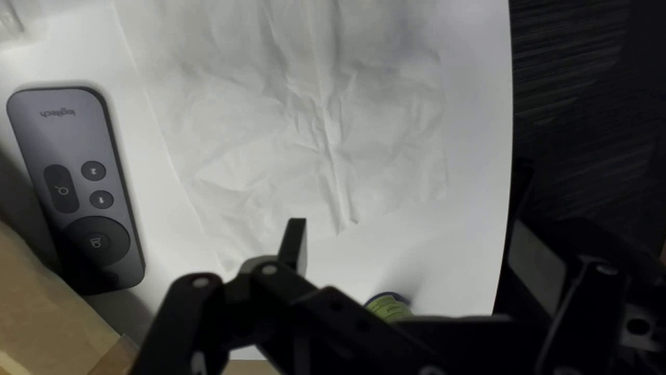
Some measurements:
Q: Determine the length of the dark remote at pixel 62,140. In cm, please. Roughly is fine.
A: approx. 14 cm
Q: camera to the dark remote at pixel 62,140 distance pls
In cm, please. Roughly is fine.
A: approx. 22 cm
